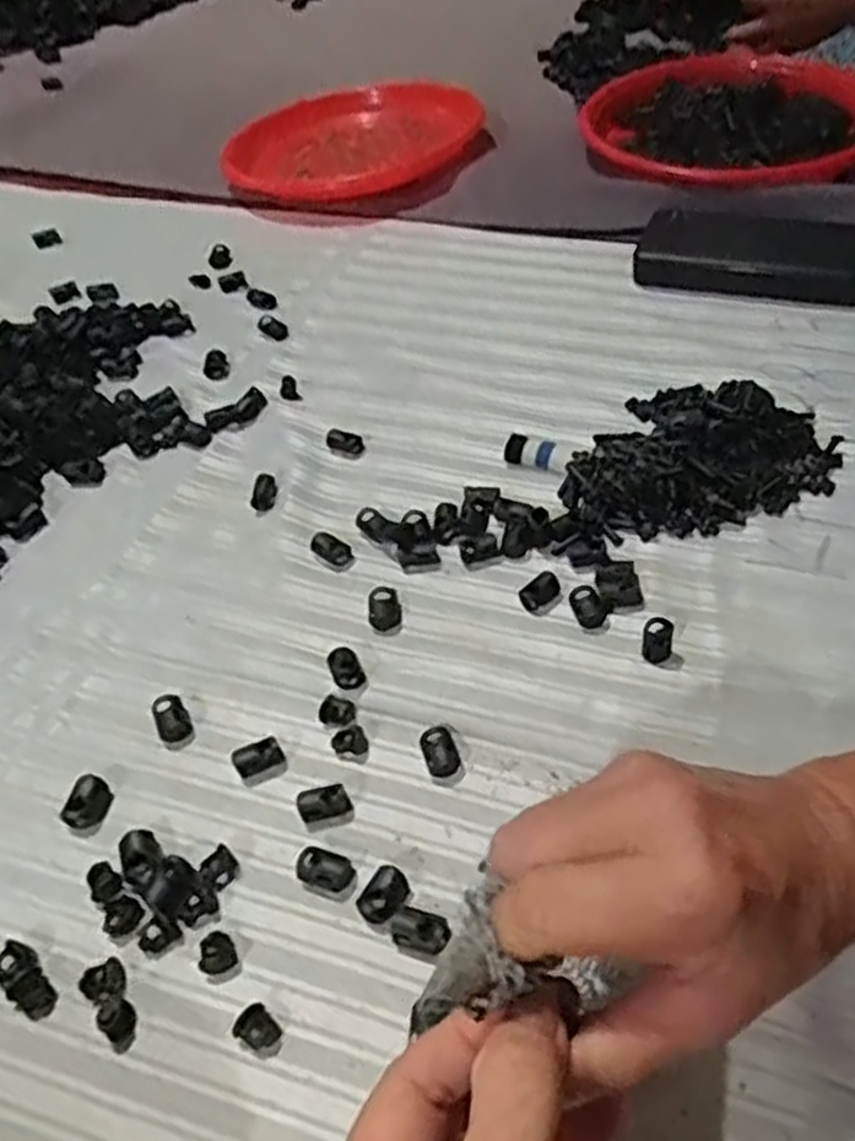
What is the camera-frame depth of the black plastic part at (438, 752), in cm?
38.0
